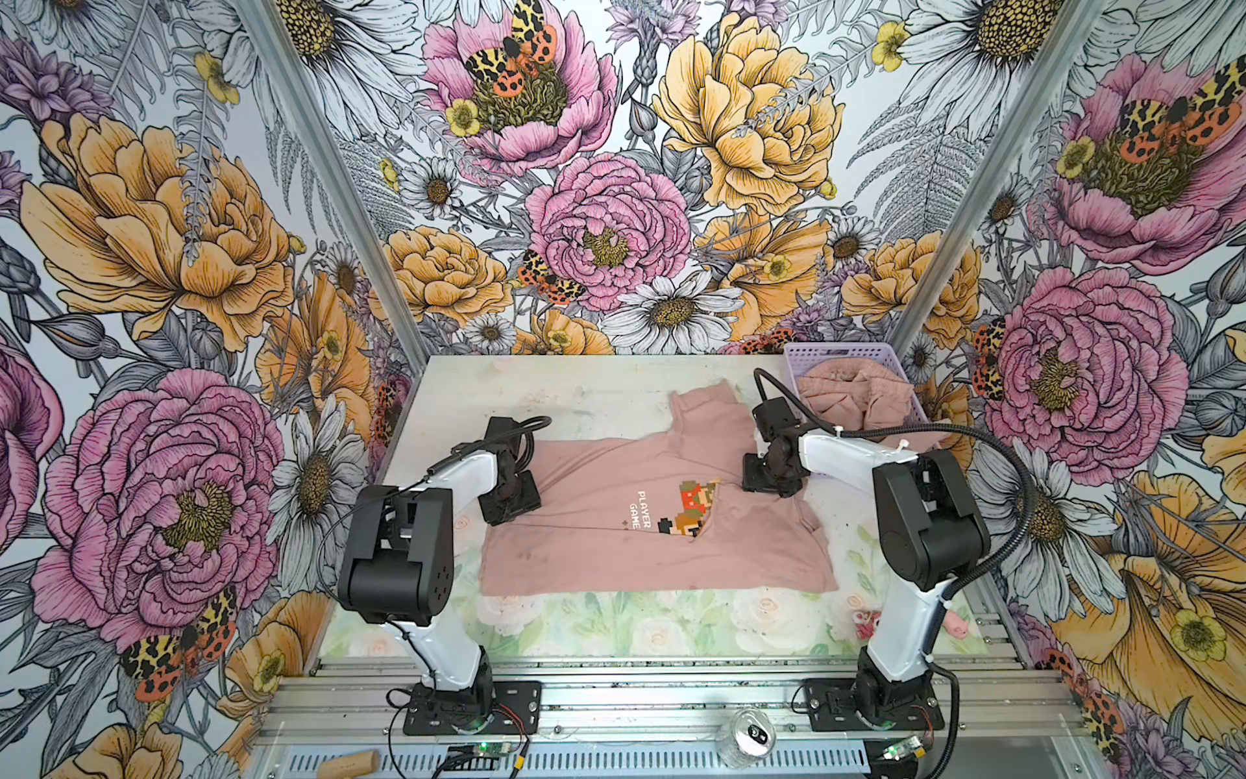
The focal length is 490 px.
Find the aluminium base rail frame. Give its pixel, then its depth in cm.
(994, 704), 77.4 cm
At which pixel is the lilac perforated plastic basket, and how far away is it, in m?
(799, 355), 1.180 m
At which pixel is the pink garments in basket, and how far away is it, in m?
(850, 393), 1.074 m
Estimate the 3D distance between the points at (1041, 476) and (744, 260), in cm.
66.5
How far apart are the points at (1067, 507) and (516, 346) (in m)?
1.137
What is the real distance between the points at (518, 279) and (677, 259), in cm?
35.5
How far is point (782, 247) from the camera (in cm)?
104.0
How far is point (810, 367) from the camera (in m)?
1.188
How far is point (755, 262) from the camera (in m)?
1.069
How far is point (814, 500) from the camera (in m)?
0.992
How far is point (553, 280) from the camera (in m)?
1.098
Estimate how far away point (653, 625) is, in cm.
83.6
